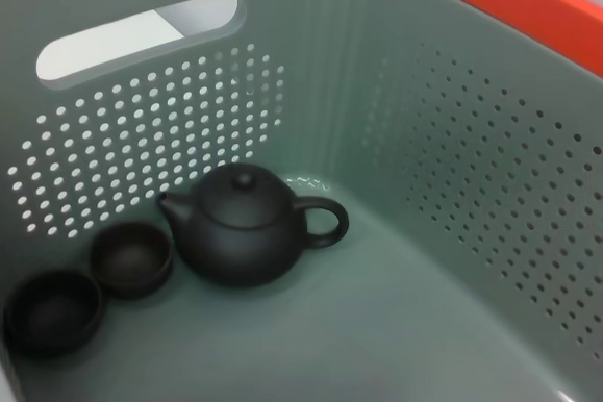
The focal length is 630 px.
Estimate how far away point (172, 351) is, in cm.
33.1
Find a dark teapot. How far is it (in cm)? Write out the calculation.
Pixel: (239, 228)
Edge pixels: (180, 254), (302, 197)
Apparent size = sqrt((302 - 180)^2 + (254 - 197)^2) = 135 px
True size: about 7.5 cm
Distance from the camera = focal length * true size / apparent size = 630 * 7.5 / 135 = 35.0 cm
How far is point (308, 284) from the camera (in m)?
0.365
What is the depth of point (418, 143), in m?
0.349
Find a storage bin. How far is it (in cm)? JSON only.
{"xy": [411, 77], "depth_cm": 33.4}
